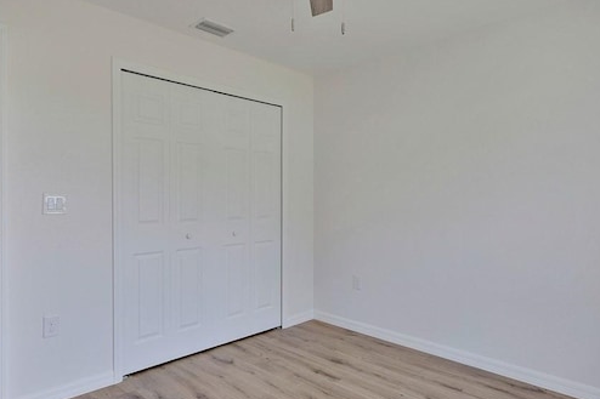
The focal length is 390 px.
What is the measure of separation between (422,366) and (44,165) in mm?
2878

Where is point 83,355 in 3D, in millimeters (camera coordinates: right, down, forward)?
(-1366, 984, 2337)

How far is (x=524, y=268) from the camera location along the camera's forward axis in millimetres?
2696

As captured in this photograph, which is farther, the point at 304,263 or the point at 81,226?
the point at 304,263

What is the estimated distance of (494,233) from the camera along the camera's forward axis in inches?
111

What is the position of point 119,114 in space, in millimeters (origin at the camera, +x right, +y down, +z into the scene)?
(-1211, -570, 2499)

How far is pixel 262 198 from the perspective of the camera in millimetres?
3516

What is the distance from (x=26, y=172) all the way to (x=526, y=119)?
3156 mm

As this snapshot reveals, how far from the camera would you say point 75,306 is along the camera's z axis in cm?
231

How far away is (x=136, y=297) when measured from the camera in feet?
8.61

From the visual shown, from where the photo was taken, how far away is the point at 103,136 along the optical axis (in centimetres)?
243

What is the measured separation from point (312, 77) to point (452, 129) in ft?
5.11

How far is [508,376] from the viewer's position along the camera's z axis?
2739 mm

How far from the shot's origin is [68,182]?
2274 millimetres

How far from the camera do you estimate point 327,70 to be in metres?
3.75

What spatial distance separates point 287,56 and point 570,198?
7.66 ft

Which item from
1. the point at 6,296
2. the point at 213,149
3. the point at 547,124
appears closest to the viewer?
the point at 6,296

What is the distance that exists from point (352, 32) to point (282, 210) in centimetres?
166

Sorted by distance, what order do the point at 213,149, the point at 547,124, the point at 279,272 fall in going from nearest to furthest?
the point at 547,124, the point at 213,149, the point at 279,272

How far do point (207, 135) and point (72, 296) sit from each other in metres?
1.50

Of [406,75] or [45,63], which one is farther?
[406,75]

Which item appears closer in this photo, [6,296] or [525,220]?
[6,296]

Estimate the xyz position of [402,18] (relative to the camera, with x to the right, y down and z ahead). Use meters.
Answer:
(0.69, -1.23, 2.67)
